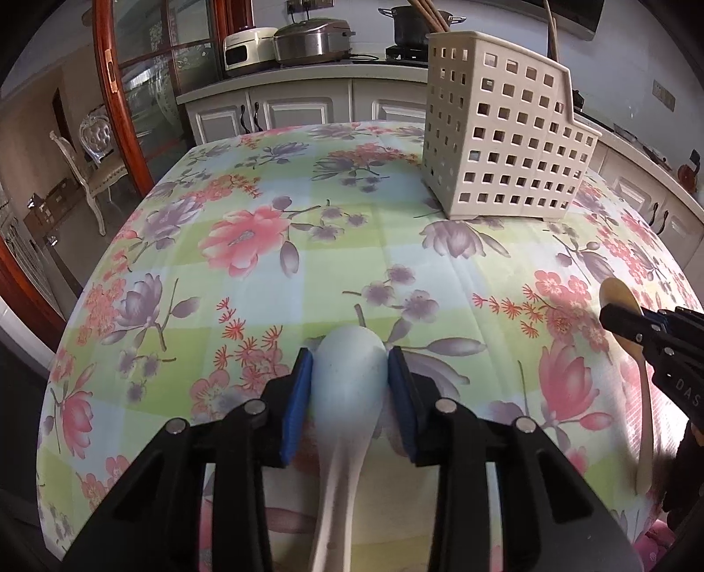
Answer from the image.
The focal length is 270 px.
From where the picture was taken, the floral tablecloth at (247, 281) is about 17.0 centimetres away.
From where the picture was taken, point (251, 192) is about 24.7 centimetres away.
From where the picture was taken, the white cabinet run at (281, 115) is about 74.4 centimetres away.
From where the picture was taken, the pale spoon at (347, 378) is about 11.0 centimetres away.
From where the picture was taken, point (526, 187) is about 17.9 centimetres away.
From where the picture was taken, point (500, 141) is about 14.9 centimetres away.
